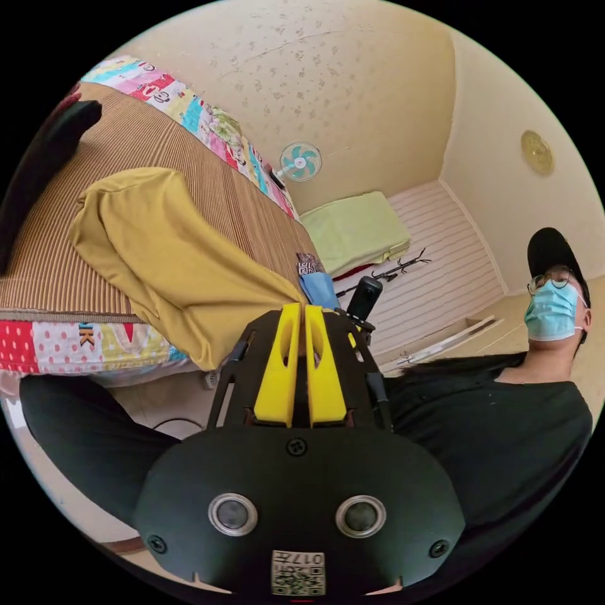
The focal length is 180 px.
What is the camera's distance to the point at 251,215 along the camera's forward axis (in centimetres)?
83.8

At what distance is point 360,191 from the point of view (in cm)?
244.5

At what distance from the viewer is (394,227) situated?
237.5 cm

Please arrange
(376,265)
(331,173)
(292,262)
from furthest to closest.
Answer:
(376,265)
(331,173)
(292,262)

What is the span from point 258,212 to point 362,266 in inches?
87.81

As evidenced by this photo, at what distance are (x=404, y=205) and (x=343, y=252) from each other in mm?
1629

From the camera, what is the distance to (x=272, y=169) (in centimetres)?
153.6

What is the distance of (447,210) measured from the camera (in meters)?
2.315

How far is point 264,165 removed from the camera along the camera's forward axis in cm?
141.6

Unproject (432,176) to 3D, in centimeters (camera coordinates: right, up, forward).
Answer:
(240.8, 248.9, 226.8)

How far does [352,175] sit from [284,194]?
1.249 meters

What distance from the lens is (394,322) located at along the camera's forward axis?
8.814 ft

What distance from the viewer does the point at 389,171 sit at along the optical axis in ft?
6.835

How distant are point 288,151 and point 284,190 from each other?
0.436 metres

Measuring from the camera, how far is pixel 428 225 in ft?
8.079

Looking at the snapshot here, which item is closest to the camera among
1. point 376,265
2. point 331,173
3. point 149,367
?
point 149,367

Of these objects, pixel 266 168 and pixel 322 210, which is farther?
pixel 322 210

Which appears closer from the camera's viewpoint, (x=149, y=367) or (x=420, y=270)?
(x=149, y=367)

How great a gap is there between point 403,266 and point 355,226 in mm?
957

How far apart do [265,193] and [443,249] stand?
2.902 m

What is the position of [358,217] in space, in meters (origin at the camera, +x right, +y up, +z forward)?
(0.836, 1.409, 2.470)

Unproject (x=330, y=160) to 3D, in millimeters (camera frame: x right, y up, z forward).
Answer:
(323, 1861, 1761)

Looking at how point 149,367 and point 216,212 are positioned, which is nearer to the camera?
point 149,367
